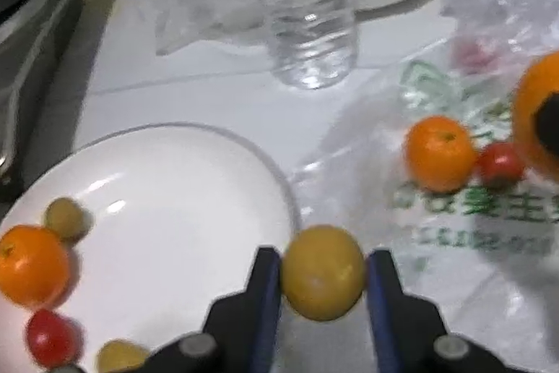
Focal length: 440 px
Turn the image a quarter turn counterclockwise. Which of the small yellow-green round fruit @ (321,274) or the red tomato @ (53,336) would then be further right? The red tomato.
Mirror this picture across its vertical midline: is the red tomato @ (53,336) now right or left of centre? Right.
If a robot misplaced the small yellow-green round fruit @ (321,274) onto the red tomato @ (53,336)'s location, which direction in the image fixes it, right or left? Right.
